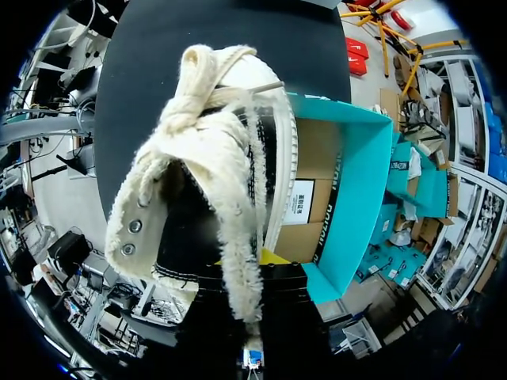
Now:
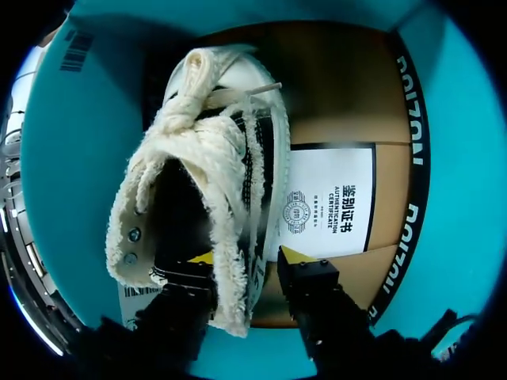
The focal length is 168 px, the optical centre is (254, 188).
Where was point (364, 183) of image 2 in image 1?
[307, 195]
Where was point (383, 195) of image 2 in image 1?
[316, 199]
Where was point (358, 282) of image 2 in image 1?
[305, 238]
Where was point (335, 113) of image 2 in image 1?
[301, 166]
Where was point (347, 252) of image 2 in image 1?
[299, 222]
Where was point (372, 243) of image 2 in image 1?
[311, 220]
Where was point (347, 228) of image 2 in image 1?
[299, 212]
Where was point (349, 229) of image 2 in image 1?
[300, 212]
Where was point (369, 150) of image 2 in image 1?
[312, 181]
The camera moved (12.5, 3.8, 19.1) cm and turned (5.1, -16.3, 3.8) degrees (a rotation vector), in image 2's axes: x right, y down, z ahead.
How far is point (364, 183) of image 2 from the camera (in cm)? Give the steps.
Same point in image 1: (307, 195)
Lens distortion: too large to triangulate
Depth: about 13.2 cm
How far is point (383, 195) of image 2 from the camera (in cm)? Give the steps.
Same point in image 1: (316, 199)
Lens distortion: too large to triangulate
Depth: about 12.8 cm
